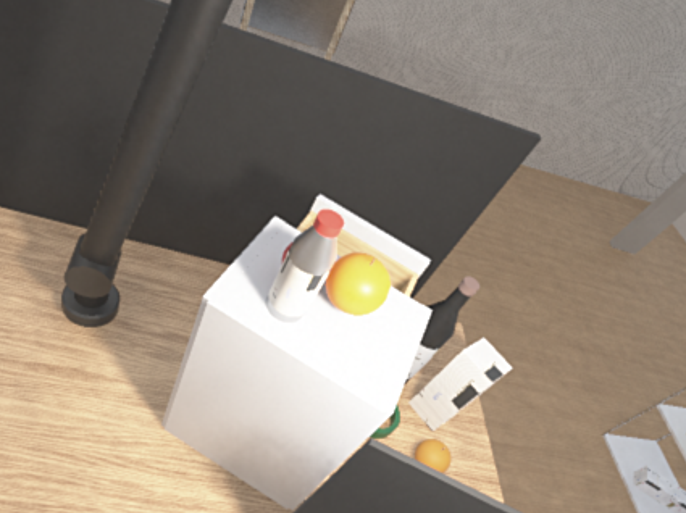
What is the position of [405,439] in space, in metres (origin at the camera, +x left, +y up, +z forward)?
(-0.121, -0.361, 1.022)

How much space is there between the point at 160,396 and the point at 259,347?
357 millimetres

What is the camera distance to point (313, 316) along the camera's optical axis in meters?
0.661

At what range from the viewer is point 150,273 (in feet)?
3.429

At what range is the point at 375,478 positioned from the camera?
0.556 metres

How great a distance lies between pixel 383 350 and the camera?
0.669 meters

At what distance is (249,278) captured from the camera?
662mm

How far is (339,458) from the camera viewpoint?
69.5 cm

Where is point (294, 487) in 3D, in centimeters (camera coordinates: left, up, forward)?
(7.5, -35.8, 77.7)

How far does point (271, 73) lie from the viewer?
111.6cm

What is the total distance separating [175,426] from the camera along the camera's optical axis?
2.657 feet

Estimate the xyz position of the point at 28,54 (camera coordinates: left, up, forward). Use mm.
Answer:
(645, 414, 1047)

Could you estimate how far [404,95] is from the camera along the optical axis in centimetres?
117.3
